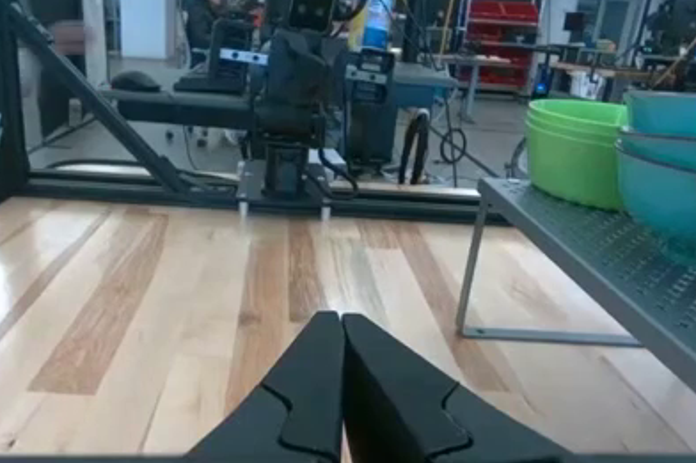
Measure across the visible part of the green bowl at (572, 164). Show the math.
Real size ≈ 4.1 cm
Edge pixels: (567, 199), (581, 140)
Apparent size = √((581 - 567)² + (199 - 140)²) = 61 px
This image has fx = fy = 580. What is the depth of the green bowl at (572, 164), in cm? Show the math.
Distance from the camera = focal length × real size / apparent size = 580 × 4.1 / 61 = 39.0 cm
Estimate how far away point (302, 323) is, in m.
0.49
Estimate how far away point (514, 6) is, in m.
3.69
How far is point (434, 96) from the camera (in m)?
1.23
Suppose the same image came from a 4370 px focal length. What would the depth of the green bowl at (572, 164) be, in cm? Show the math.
Distance from the camera = focal length × real size / apparent size = 4370 × 4.1 / 61 = 293.7 cm
